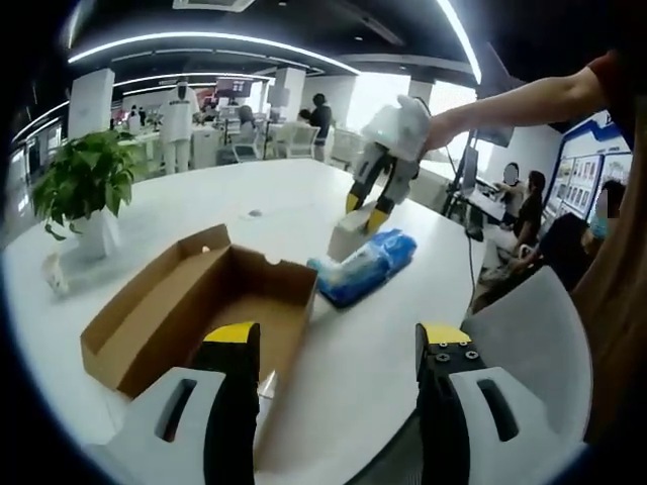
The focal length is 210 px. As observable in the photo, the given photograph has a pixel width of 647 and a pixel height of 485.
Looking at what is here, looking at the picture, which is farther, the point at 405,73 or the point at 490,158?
the point at 405,73

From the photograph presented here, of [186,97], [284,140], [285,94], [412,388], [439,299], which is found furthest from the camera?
[285,94]

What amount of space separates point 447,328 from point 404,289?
360 mm

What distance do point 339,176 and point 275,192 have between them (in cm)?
43.4

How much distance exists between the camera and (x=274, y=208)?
0.648 metres

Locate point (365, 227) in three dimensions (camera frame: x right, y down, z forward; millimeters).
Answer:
(46, -10, 303)

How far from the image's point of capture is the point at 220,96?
2.376m

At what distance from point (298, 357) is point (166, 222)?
50.9cm

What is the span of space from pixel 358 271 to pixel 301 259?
0.151 metres

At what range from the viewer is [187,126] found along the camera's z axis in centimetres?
189.7

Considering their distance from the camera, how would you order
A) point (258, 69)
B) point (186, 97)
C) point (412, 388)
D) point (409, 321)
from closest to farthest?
point (412, 388) < point (409, 321) < point (186, 97) < point (258, 69)

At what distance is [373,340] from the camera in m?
0.317

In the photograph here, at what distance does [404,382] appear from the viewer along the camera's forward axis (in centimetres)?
25.1

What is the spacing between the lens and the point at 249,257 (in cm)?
31.8

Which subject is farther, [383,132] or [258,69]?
[258,69]

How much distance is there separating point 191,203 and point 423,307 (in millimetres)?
717

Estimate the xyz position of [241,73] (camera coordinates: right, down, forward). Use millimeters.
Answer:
(-2704, -4761, 4544)

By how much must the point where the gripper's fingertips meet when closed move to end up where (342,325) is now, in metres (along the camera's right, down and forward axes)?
(0.018, 0.100, 0.209)

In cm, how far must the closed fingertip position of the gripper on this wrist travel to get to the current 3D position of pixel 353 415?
20.1

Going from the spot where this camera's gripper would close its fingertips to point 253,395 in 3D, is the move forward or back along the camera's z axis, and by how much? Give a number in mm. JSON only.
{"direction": "back", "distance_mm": 57}

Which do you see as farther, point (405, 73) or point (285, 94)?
point (405, 73)

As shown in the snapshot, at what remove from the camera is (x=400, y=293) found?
16.60 inches

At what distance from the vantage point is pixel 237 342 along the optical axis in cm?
8.3

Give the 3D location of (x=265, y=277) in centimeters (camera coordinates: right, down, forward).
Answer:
(-11.0, 6.9, 33.2)

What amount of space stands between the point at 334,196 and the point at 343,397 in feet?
2.297

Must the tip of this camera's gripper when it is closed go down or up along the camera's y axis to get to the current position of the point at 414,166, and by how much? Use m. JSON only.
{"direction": "up", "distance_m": 0.144}

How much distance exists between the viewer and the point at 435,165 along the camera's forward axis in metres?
2.802
